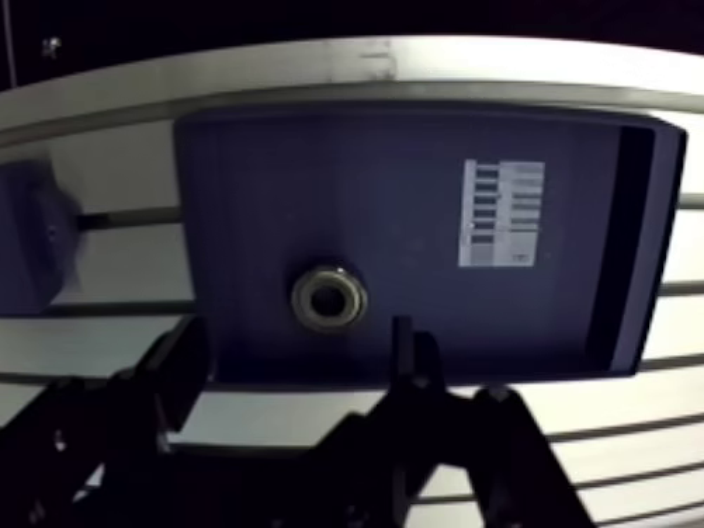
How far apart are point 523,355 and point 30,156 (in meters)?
0.272

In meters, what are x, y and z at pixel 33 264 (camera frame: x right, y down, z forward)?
(-0.161, -0.001, 0.237)

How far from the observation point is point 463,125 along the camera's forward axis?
21.7cm

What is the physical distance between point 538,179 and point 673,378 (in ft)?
0.530

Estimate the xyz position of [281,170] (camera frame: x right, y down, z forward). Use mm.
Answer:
(-30, -40, 229)

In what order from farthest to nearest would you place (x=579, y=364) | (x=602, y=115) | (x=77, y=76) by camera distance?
(x=579, y=364) > (x=77, y=76) > (x=602, y=115)

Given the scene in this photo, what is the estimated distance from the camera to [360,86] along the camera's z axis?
219 millimetres

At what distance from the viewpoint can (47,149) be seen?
0.768 ft

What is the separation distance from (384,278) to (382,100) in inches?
3.21

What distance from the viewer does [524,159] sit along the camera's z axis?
221 mm

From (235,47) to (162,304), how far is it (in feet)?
0.449

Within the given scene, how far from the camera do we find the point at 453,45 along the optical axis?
209mm

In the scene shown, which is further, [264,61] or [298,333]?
[298,333]

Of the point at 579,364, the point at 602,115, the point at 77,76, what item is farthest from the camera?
the point at 579,364

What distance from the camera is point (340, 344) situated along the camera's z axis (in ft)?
0.857

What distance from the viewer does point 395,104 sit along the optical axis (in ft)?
0.665

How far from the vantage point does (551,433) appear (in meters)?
0.298

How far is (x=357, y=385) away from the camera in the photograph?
0.251 metres

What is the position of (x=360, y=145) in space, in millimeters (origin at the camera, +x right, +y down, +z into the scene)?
(3, -50, 223)

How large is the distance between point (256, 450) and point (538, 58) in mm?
265

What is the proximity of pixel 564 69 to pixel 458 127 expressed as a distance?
0.179 ft

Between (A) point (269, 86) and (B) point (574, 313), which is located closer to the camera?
(A) point (269, 86)

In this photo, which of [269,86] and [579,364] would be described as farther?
[579,364]
